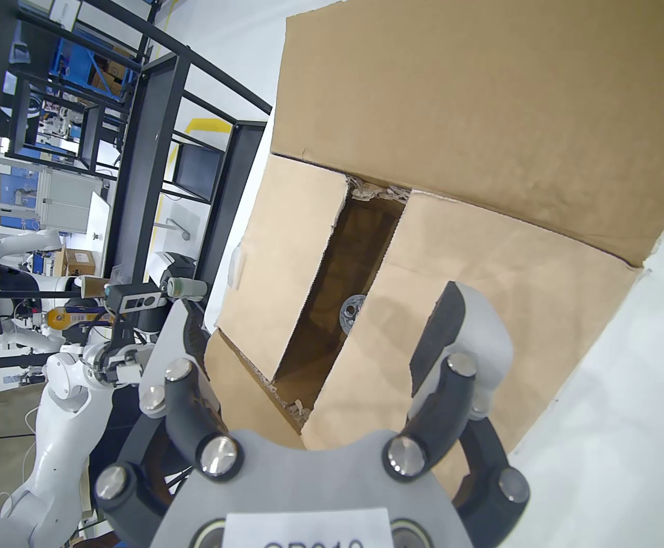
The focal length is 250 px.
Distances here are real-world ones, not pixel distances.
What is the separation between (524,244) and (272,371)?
0.250 m

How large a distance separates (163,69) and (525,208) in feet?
2.904

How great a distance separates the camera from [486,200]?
0.466 ft

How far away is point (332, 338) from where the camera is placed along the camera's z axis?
1.169 feet

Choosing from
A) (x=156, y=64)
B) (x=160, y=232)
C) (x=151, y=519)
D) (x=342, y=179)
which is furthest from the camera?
(x=160, y=232)

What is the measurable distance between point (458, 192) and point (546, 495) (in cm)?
31.8

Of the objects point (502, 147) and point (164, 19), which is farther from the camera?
point (164, 19)

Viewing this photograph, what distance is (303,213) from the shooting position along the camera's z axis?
0.249 m

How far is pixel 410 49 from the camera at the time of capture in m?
0.160

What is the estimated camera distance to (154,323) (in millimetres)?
1266

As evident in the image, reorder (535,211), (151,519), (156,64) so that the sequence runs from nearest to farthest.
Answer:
(151,519)
(535,211)
(156,64)

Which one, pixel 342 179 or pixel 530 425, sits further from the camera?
pixel 342 179

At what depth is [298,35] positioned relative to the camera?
230 mm

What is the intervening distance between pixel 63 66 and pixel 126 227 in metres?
3.012

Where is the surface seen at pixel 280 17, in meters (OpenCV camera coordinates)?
(-0.253, -1.602, 1.483)

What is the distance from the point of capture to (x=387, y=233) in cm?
35.0

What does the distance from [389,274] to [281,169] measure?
16.7 centimetres

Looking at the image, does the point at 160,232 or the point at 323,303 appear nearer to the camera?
the point at 323,303

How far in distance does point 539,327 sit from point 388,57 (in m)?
0.201

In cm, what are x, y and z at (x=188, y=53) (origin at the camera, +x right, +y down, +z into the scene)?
(-29.5, -48.6, 52.7)

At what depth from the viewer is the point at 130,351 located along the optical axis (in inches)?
13.76

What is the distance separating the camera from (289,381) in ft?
0.959

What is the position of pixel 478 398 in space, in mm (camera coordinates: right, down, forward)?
(48, 38, 74)
